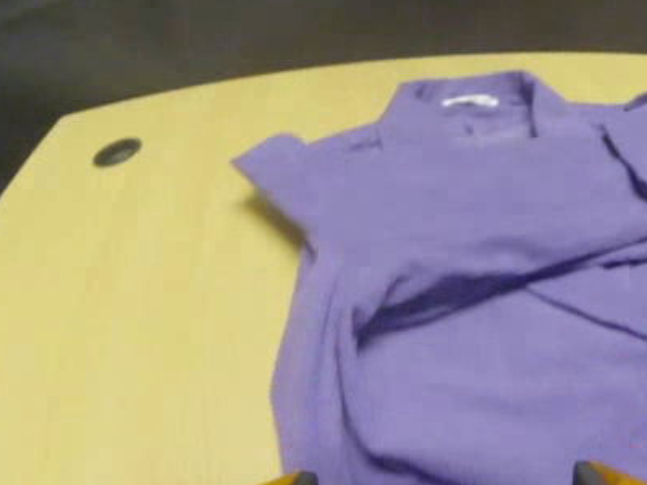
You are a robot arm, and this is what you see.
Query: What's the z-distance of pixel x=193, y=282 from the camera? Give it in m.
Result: around 0.363 metres
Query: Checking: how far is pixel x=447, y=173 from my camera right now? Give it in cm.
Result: around 36.6 centimetres
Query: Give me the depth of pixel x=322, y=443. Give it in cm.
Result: around 22.3 centimetres
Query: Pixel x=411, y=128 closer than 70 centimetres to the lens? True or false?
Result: true
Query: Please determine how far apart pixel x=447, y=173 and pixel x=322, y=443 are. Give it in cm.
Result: around 23.5 centimetres
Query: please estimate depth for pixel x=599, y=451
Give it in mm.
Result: around 196 millimetres
